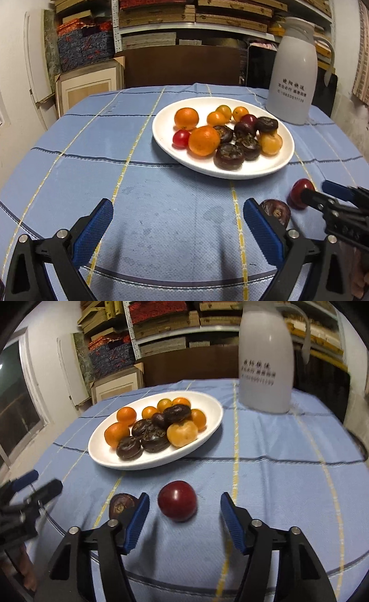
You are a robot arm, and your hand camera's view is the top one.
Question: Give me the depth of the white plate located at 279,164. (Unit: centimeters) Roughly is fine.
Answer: About 20 centimeters from the camera.

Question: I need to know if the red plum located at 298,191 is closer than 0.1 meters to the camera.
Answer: No

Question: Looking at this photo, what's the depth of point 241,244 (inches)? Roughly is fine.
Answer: Estimated at 6 inches.

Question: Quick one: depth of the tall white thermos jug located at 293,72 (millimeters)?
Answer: Close to 298 millimeters.

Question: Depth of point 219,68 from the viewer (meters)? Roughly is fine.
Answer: About 1.02 meters from the camera.

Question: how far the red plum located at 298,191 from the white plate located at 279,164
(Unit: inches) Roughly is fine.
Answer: About 2 inches, straight-line.

